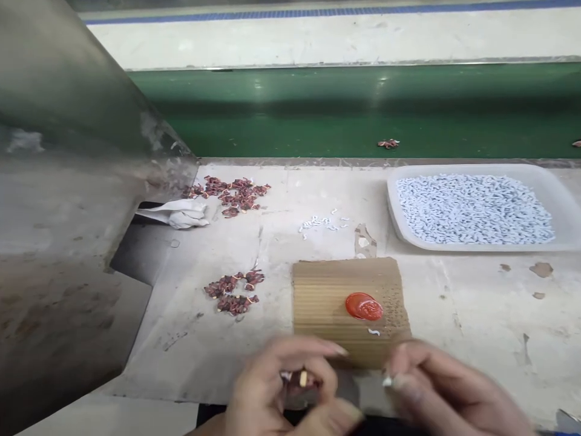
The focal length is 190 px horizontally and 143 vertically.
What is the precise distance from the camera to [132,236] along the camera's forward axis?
29.1cm

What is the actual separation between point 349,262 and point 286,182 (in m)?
0.195

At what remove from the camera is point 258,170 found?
339mm

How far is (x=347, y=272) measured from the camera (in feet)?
0.838

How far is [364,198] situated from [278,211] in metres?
0.142

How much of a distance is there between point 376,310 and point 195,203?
296 mm

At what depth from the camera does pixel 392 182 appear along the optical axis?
0.875 ft

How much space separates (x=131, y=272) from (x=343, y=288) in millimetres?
297

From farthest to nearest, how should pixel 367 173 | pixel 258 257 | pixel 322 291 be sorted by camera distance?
pixel 367 173, pixel 258 257, pixel 322 291

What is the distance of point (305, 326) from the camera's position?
0.741 ft

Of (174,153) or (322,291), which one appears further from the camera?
(174,153)

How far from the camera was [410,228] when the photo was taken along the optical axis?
243 millimetres

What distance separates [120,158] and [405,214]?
1.096 ft

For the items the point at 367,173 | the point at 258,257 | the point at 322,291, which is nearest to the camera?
the point at 322,291

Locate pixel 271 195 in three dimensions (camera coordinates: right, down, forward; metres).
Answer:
(-0.032, -0.050, 0.317)

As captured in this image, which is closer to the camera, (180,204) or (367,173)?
(180,204)

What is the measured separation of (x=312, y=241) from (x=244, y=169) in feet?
0.679

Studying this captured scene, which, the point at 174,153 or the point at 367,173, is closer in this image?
the point at 174,153

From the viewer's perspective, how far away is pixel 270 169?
34.1cm

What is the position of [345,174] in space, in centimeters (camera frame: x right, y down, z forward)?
(9.4, -9.9, 33.3)

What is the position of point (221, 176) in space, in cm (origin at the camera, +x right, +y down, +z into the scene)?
(-12.1, -9.7, 33.6)

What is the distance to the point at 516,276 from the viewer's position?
0.844 ft

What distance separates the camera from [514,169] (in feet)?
0.954
